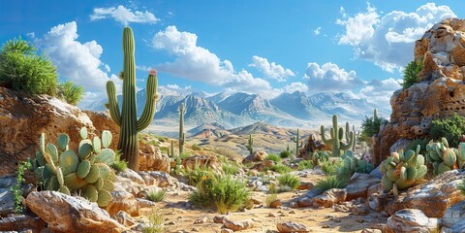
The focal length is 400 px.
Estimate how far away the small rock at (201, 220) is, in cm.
659.0
